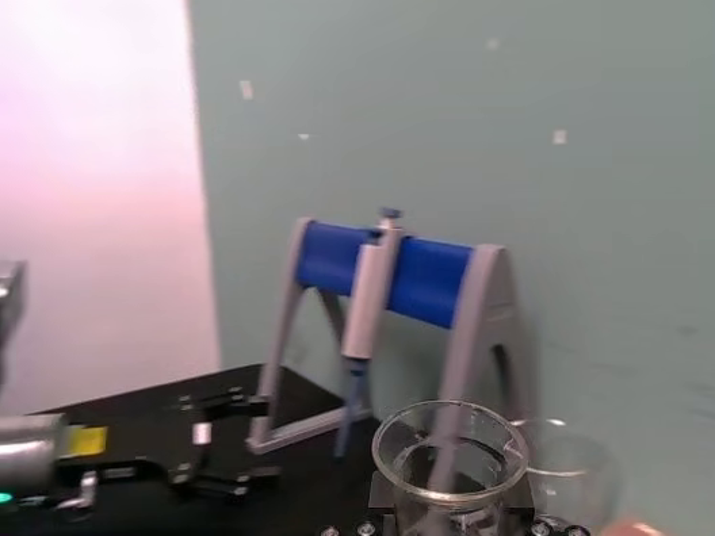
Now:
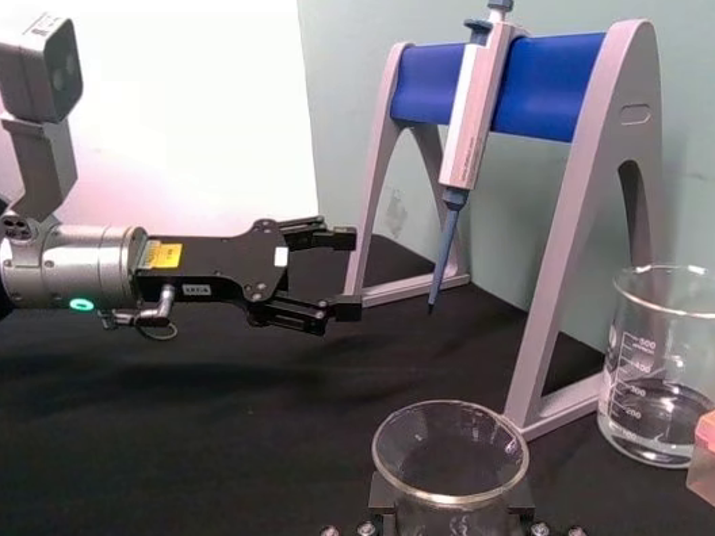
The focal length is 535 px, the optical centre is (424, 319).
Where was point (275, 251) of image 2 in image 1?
[196, 427]
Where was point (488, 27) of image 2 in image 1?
[380, 232]
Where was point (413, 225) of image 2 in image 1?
[315, 357]
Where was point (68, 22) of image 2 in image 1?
[21, 266]
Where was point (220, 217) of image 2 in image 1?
[114, 347]
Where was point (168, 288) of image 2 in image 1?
[91, 475]
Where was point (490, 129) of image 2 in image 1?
[386, 308]
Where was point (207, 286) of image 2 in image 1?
[129, 468]
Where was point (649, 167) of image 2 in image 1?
[514, 347]
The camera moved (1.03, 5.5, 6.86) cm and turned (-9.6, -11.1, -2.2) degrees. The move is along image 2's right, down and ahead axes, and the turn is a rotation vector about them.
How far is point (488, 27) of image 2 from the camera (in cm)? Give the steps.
In image 1: (380, 232)
Lens distortion: small
Without the rotation = (380, 232) rotated by (9.6, 11.1, 2.2) degrees = (490, 136)
Disparity in y = 136 − 27 = 109 px
Pixels from centre = 136 − 319 = -183 px
Depth = (focal length × move down − pixels from centre × move ahead) ÷ disparity = (535 × 5.5 − (-183) × 6.86) ÷ 109 = (2942.5 − (-1255.38)) ÷ 109 = 4197.88 ÷ 109 = 38.5 cm
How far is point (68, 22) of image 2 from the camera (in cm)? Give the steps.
In image 1: (21, 266)
Lens distortion: small
Without the rotation = (21, 266) rotated by (9.6, 11.1, 2.2) degrees = (159, 172)
Disparity in y = 172 − 22 = 150 px
Pixels from centre = 172 − 319 = -147 px
Depth = (focal length × move down − pixels from centre × move ahead) ÷ disparity = (535 × 5.5 − (-147) × 6.86) ÷ 150 = (2942.5 − (-1008.42)) ÷ 150 = 3950.92 ÷ 150 = 26.3 cm
